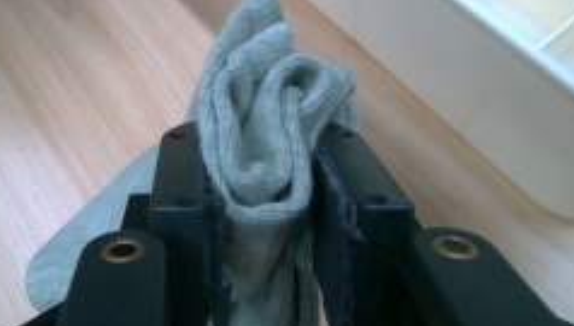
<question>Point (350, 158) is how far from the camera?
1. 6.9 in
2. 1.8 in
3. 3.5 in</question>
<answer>3</answer>
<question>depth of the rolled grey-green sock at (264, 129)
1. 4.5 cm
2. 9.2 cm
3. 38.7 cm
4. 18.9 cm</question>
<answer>2</answer>
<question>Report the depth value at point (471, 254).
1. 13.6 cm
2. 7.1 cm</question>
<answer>2</answer>
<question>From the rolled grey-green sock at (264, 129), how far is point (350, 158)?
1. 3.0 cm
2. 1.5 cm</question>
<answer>2</answer>
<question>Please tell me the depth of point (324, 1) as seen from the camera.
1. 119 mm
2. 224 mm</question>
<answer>2</answer>
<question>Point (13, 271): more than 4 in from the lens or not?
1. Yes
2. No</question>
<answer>1</answer>
